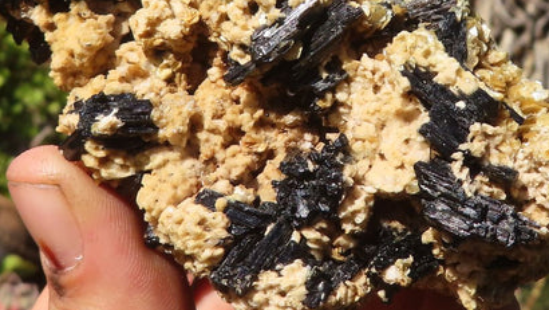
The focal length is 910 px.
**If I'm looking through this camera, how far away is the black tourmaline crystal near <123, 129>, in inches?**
6in.

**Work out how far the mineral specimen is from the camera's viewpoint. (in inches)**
6in.

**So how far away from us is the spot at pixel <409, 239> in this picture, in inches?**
6in.

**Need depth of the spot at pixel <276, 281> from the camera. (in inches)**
6in.

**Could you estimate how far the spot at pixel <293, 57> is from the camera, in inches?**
6in.

